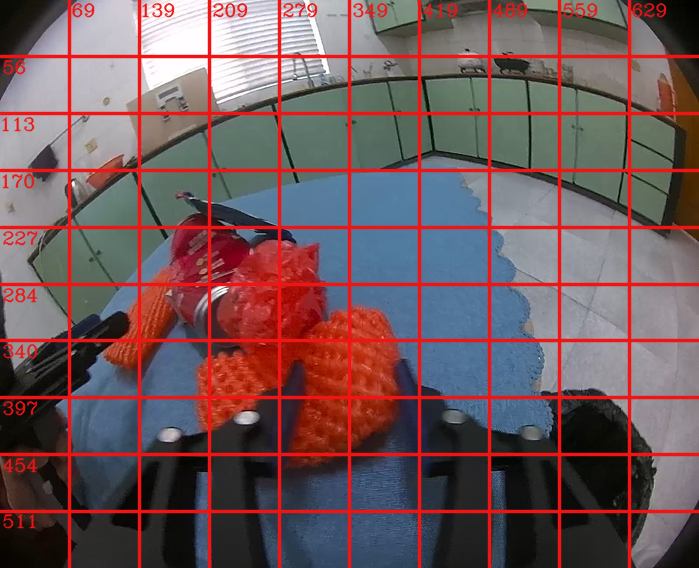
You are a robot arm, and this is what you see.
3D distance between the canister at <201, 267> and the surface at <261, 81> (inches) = 83.6
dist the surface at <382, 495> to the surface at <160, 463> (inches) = 3.8
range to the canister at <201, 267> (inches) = 8.6
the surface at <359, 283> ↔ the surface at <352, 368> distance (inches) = 4.3
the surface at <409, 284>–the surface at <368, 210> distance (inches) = 5.5
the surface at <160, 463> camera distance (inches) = 1.9
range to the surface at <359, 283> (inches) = 8.2
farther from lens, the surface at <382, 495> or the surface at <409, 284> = surface at <409, 284>
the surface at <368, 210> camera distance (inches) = 11.7
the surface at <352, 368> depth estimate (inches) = 4.3
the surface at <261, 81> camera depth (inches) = 57.8
